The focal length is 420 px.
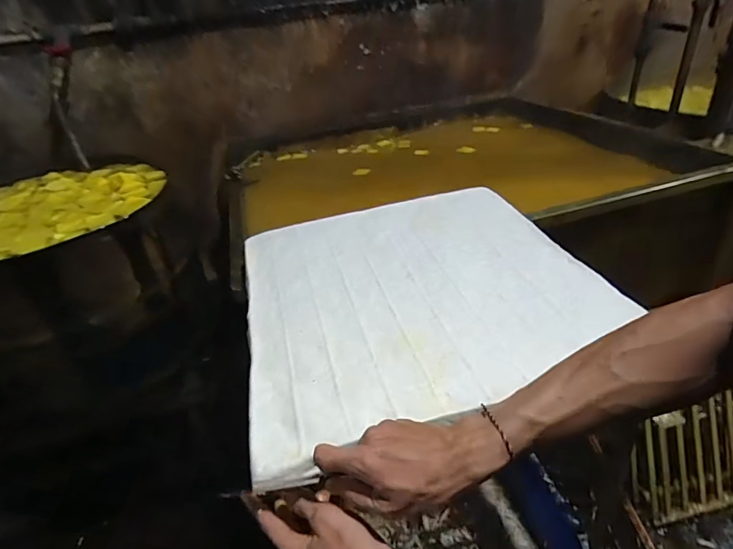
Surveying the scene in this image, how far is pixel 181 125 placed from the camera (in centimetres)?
148.9

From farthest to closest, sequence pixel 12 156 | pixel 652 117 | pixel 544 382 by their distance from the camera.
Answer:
pixel 12 156 > pixel 652 117 > pixel 544 382

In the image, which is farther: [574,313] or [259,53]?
[259,53]

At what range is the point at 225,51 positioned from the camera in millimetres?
1485

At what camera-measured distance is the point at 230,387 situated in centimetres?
109.5

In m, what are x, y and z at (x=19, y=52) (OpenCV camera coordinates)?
(-1.085, -0.695, 1.314)

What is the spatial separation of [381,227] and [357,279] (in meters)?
0.173

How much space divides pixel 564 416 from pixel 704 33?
1621mm

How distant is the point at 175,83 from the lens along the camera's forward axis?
153.3cm

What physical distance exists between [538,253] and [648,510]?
106.1cm

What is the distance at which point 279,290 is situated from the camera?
2.114 feet

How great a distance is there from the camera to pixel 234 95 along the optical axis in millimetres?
1656

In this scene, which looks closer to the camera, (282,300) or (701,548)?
(282,300)

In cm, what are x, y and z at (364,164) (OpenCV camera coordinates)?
(-0.6, -40.3, 153.0)

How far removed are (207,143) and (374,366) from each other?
4.486 ft

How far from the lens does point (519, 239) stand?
69.8 cm

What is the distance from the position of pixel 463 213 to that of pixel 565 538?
70.1 centimetres

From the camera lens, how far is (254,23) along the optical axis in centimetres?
145.7

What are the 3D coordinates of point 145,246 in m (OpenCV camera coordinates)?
(-0.480, -0.060, 0.914)

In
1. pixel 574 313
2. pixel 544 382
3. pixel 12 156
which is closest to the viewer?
pixel 544 382

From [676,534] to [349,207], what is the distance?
1378 mm

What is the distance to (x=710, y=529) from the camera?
3.860 feet

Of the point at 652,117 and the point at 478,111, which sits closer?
the point at 652,117
